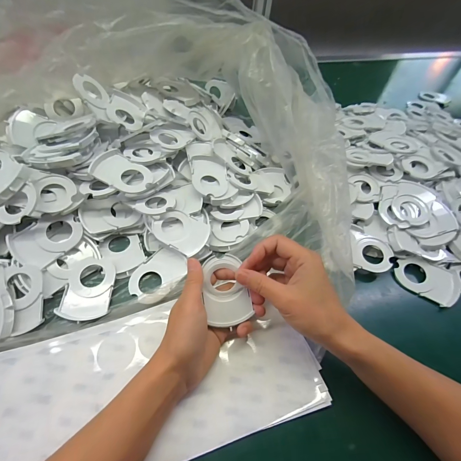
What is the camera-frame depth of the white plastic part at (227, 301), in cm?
28.7
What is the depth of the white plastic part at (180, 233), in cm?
35.5
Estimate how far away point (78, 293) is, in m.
0.315
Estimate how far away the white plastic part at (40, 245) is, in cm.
33.1
